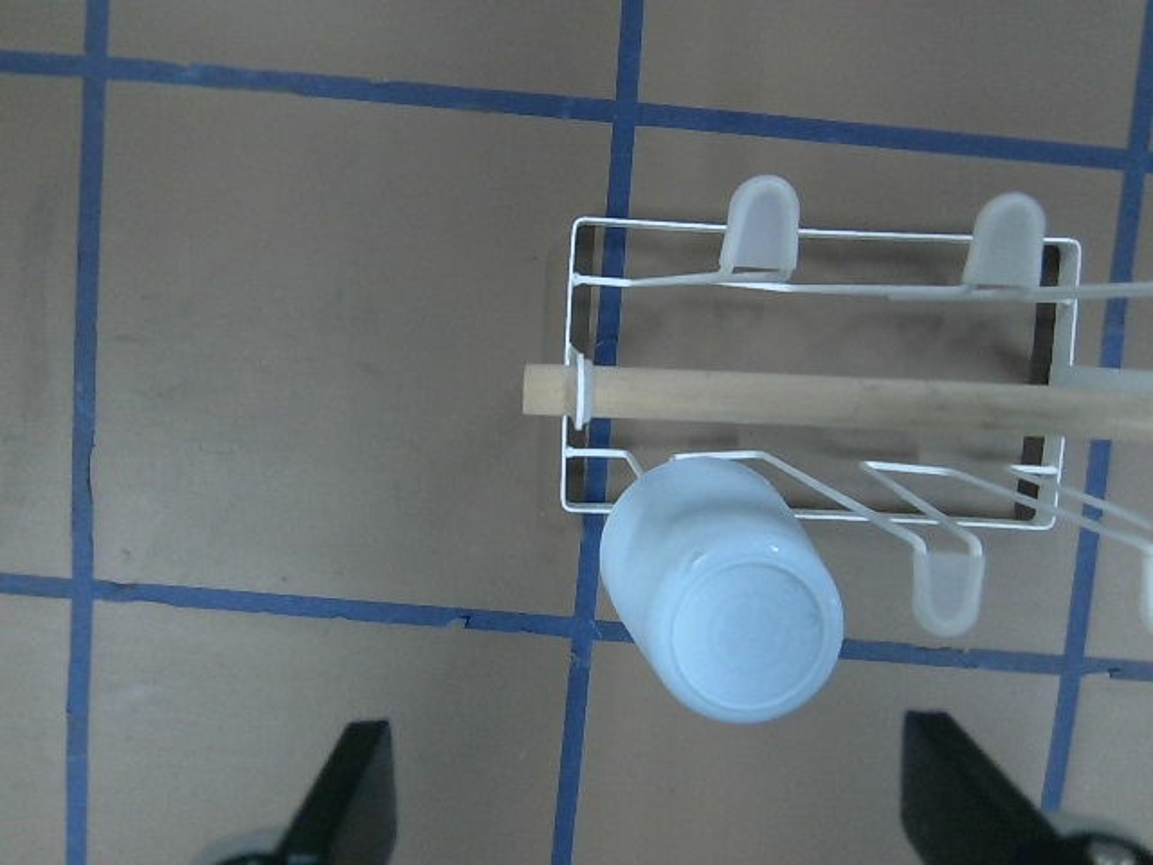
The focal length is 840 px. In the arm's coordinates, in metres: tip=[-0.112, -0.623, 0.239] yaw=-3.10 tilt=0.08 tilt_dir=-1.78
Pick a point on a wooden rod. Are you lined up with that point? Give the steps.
Wooden rod: at (642, 395)
Spot straight below the gripper: (609, 588)
Error right in the picture ≈ 0.006 m
Error up in the picture ≈ 0.066 m
Picture right, in the arm's axes = (cos(yaw), sin(yaw)) = (cos(-3.10), sin(-3.10)) = (-0.999, -0.042)
Picture up, in the arm's axes = (-sin(yaw), cos(yaw)) = (0.042, -0.999)
Move = error right * picture right + error up * picture up = 0.006 * (-0.999, -0.042) + 0.066 * (0.042, -0.999) = (-0.003, -0.066) m
Target = tip + move = (-0.112, -0.623) + (-0.003, -0.066) = (-0.115, -0.689) m
Length of the move = sqrt((-0.003)^2 + (-0.066)^2) = 0.066 m
Lined up (within 0.02 m)? 0.066 >= 0.02, so no
